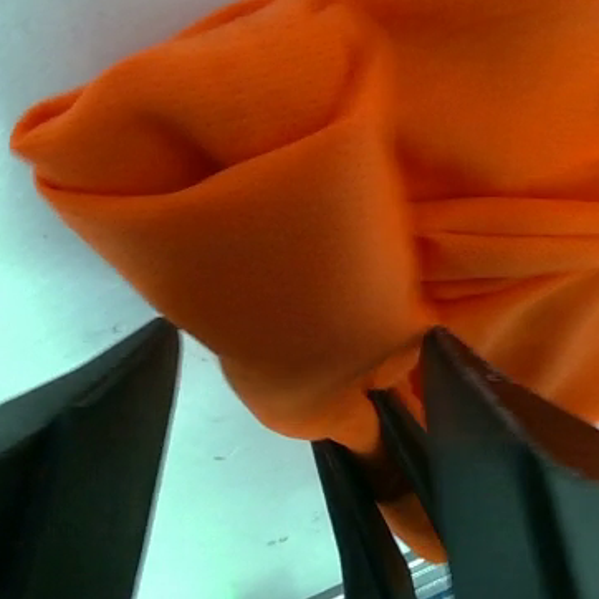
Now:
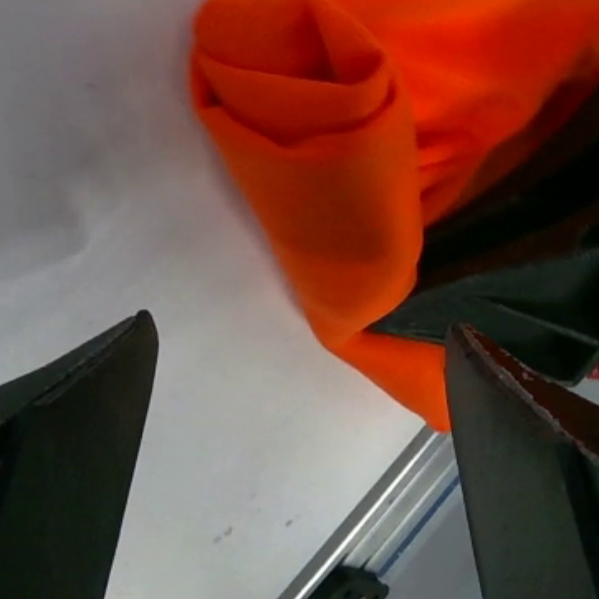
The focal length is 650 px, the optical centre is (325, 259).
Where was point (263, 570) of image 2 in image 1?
[307, 574]
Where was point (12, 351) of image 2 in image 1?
hidden
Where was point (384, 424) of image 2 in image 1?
hidden
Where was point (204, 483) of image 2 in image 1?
[272, 501]
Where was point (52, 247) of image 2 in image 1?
hidden
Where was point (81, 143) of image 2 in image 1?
hidden
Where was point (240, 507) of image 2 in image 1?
[301, 525]
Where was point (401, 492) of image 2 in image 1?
hidden
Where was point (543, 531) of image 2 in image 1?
on the gripper
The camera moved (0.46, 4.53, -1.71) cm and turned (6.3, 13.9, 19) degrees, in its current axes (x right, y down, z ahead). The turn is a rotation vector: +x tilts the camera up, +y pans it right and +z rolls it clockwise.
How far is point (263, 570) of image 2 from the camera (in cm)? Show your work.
Same point in image 1: (307, 574)
Lens distortion: small
With the camera's turn undone = (307, 574) rotated by (-6.3, -13.9, -19) degrees = (268, 688)
Parallax in y = 688 - 570 = 118 px
Pixels from centre = 688 - 259 = 429 px
Depth = (focal length · move down - pixels from centre · move ahead) / parallax = (650 · 4.53 - 429 · (-1.71)) / 118 = (2944.5 - (-733.59)) / 118 = 3678.09 / 118 = 31.2 cm
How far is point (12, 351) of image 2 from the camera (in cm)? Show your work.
Same point in image 1: hidden, so can't triangulate
Estimated depth ≈ 16.9 cm
